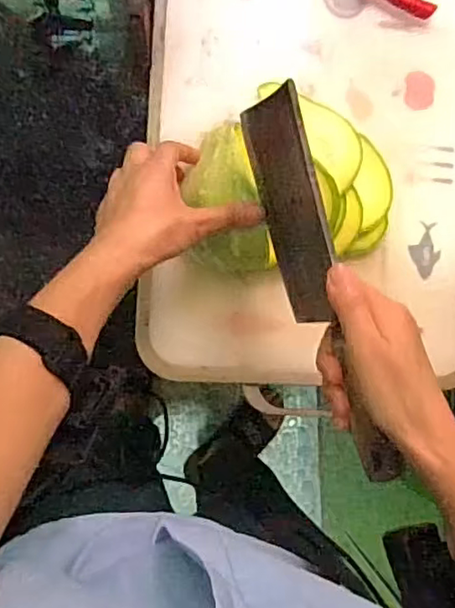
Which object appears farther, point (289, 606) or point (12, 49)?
point (12, 49)

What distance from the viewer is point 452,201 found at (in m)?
0.552

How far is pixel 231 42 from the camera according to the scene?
0.535 meters

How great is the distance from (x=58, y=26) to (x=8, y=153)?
120 mm

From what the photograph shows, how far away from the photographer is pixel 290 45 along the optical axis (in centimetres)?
53.8

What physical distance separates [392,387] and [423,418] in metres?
0.027

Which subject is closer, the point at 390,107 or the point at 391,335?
the point at 391,335

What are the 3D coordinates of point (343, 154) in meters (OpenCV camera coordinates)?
(0.100, -0.127, 0.509)

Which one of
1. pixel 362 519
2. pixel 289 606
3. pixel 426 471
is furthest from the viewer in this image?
pixel 362 519

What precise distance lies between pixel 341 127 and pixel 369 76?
0.073 metres

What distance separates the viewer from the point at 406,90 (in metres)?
0.546

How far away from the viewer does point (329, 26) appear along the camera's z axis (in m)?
0.540

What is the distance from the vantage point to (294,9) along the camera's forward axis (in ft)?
1.760

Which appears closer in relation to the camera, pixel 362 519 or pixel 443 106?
pixel 443 106

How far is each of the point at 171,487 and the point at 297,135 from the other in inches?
19.36

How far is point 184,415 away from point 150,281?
0.794 metres

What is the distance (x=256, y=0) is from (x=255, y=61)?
54 millimetres

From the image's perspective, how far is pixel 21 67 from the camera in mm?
532

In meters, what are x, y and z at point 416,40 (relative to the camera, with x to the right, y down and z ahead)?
(0.174, -0.243, 0.546)

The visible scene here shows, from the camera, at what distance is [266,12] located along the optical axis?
1.758ft

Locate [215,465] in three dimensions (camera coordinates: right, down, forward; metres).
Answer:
(-0.020, 0.294, 1.104)

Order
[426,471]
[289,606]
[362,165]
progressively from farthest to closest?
[362,165], [426,471], [289,606]

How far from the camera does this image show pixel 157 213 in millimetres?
424
